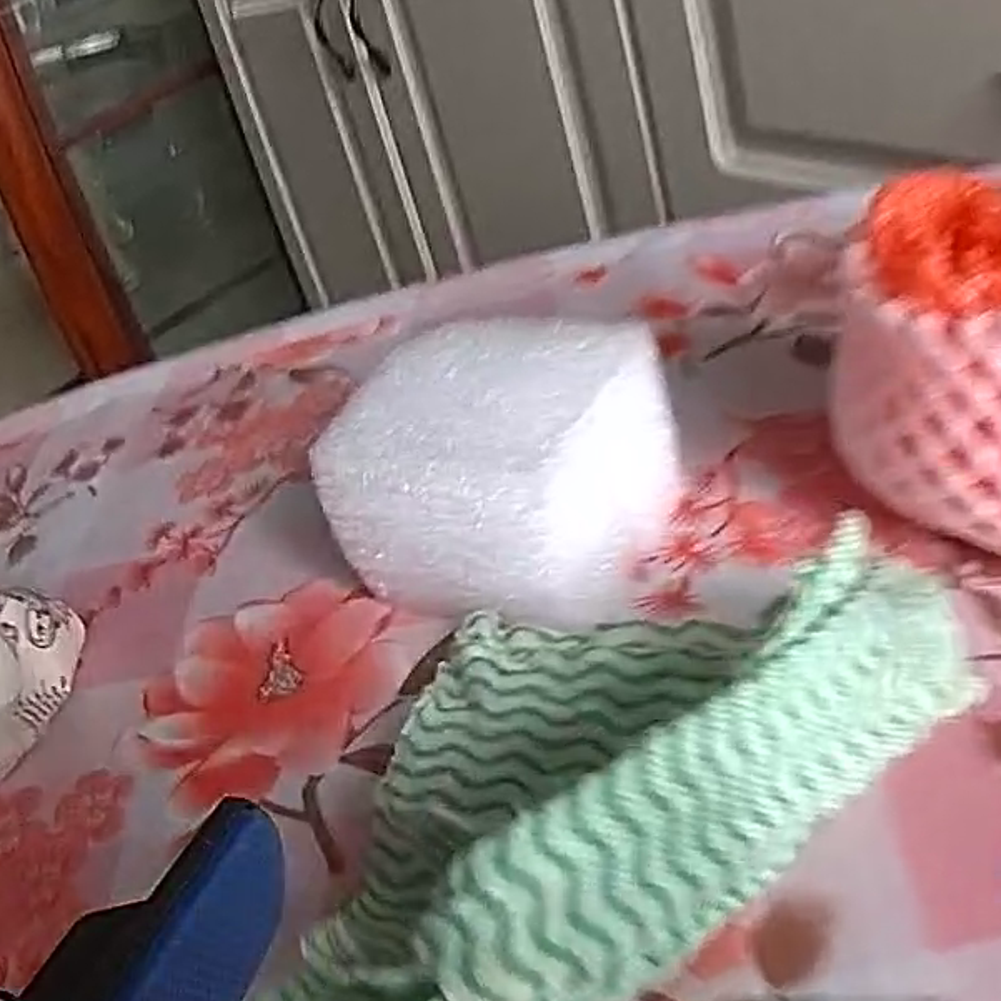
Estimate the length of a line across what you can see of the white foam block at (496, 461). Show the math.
Actual size ≈ 7.4 cm
Edges: (489, 609), (503, 318)
Size in pixels = √((503 − 489)² + (609 − 318)²) = 291 px
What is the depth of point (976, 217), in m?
0.224
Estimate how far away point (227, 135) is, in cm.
143.1
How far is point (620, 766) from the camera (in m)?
0.155
